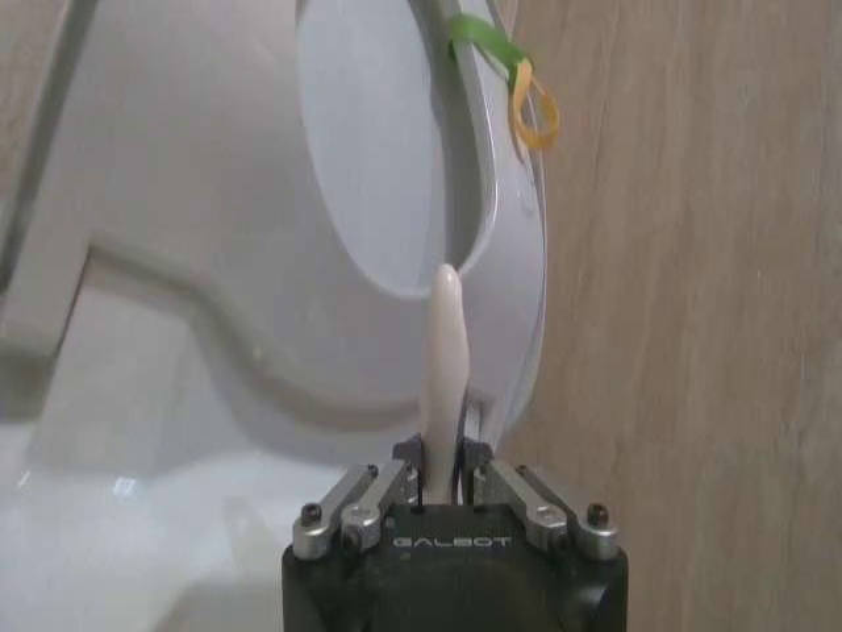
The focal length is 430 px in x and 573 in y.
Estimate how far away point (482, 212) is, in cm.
40.4
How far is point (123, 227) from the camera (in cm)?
22.4
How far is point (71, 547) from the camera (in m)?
0.199
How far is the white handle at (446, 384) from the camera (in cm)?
18.3
